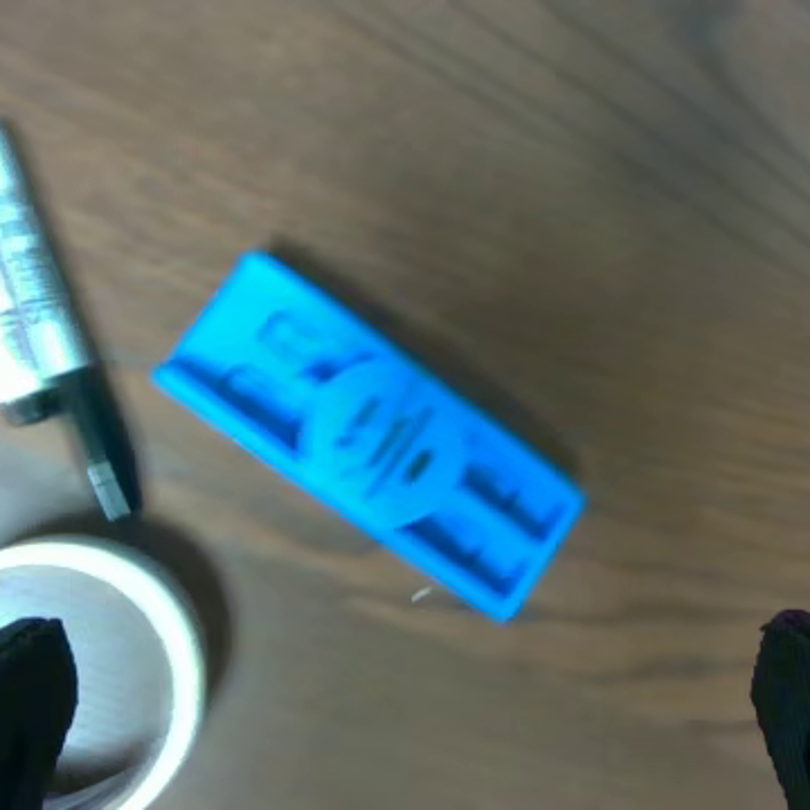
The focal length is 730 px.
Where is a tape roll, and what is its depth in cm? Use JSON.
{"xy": [79, 554], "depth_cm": 21.5}
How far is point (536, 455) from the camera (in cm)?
25.1
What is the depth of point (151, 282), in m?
0.246
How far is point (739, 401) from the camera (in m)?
0.291
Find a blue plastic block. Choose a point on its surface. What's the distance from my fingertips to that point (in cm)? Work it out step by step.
Where the fingertips would meet: pixel (403, 670), depth ≈ 9.5 cm
Blue plastic block: pixel (284, 370), depth ≈ 23.4 cm
Ahead = object depth - fingertip depth = 23.4 - 9.5 = 13.9 cm
Right of the fingertips ≈ -3.8 cm
Down from the fingertips ≈ -4.5 cm
Total distance = sqrt(ahead^2 + right^2 + down^2) = sqrt(13.9^2 + (-3.8)^2 + (-4.5)^2) = 15.1 cm
